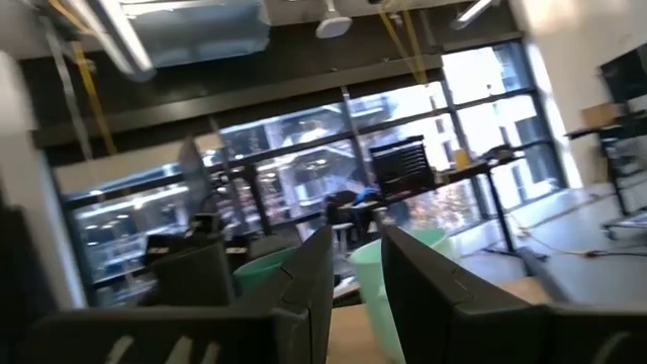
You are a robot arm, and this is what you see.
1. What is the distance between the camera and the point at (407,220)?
Roughly 402.8 cm from the viewpoint.
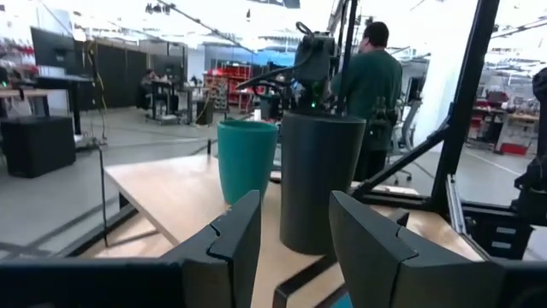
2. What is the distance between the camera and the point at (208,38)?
Roughly 549.9 cm from the viewpoint.
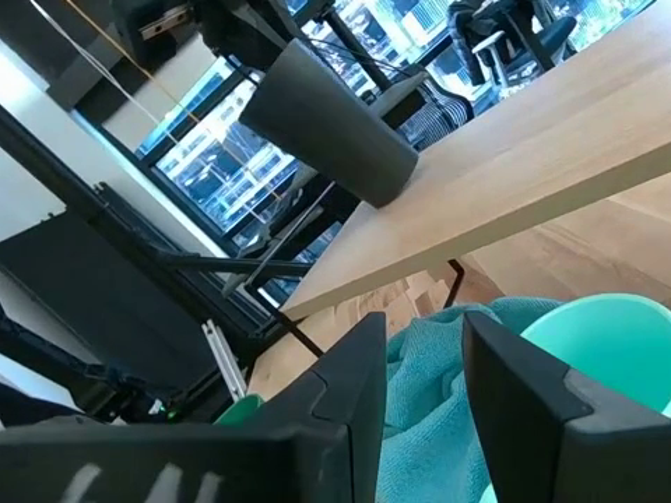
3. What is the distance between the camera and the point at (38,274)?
Roughly 287.8 cm from the viewpoint.
